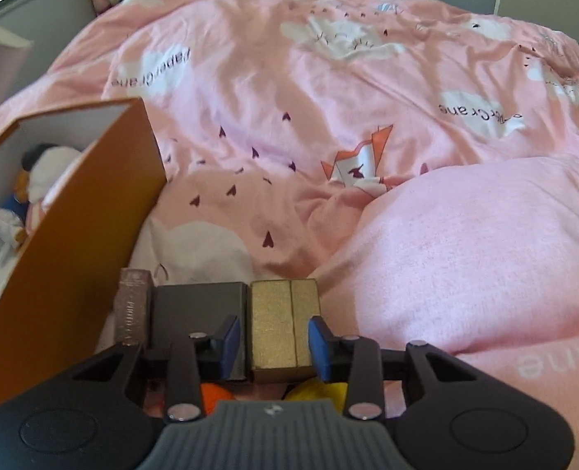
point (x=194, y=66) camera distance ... 38.8 cm
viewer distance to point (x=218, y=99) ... 36.2 cm
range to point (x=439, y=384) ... 6.3 cm
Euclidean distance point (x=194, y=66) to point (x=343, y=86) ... 21.3 cm
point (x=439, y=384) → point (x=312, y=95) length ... 37.7 cm
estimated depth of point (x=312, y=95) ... 37.2 cm
